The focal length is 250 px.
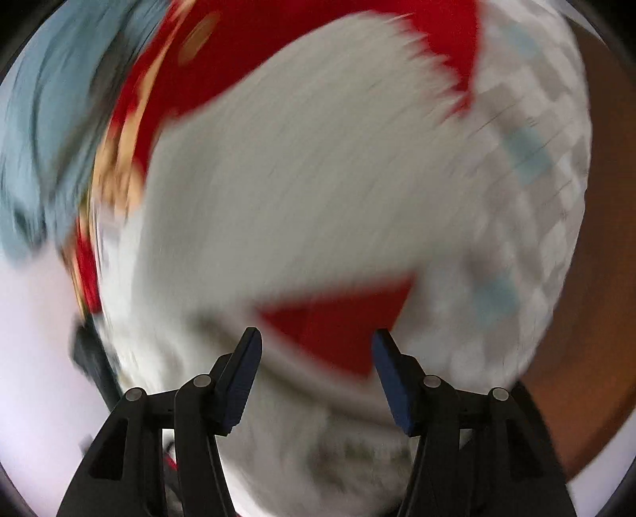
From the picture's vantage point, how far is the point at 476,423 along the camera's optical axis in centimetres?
5.2

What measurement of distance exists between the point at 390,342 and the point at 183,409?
0.285ft

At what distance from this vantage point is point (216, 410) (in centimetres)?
6.1

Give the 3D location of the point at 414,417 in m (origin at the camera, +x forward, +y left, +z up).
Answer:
(0.057, -0.028, -0.042)

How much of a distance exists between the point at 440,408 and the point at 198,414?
2.65 inches

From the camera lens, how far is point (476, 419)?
0.053 meters

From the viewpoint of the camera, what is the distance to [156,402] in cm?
5.8

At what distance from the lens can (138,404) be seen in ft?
0.167

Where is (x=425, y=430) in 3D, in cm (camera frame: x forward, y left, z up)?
(5.0, -2.9, -4.2)

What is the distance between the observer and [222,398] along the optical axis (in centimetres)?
6.6

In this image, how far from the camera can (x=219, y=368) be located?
84mm

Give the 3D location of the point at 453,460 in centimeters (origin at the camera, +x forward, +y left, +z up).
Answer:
(3.7, -3.1, -4.4)

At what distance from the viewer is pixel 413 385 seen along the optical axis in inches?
2.71

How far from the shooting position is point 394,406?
0.233 feet
